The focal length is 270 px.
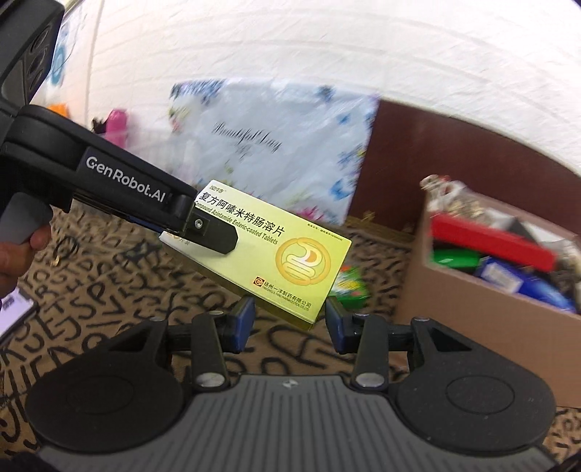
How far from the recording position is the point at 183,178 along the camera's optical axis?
61.7 cm

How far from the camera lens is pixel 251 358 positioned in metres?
0.214

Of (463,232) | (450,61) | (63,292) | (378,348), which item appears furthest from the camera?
(450,61)

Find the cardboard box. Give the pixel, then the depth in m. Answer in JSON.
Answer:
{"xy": [490, 327], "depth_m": 0.153}

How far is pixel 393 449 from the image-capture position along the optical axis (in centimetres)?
3.5

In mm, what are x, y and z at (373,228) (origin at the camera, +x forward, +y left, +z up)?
(464, -145, 16)

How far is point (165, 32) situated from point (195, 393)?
787mm

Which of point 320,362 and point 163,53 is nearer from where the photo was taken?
point 320,362

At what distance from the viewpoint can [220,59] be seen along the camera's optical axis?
0.482m

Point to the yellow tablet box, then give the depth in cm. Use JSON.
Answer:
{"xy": [276, 251], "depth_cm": 14.8}

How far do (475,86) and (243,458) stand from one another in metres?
0.528

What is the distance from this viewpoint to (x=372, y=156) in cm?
42.2

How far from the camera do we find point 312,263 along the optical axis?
0.145 meters

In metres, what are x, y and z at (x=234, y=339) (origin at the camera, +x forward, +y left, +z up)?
(0.089, 0.020, -0.036)

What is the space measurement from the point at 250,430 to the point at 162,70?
2.498 feet

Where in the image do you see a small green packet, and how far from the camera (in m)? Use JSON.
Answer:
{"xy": [350, 285], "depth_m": 0.297}

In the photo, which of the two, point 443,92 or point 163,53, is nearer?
point 443,92

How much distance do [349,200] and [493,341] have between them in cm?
34.6

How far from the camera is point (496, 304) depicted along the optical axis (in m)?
0.145

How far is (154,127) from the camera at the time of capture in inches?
24.27
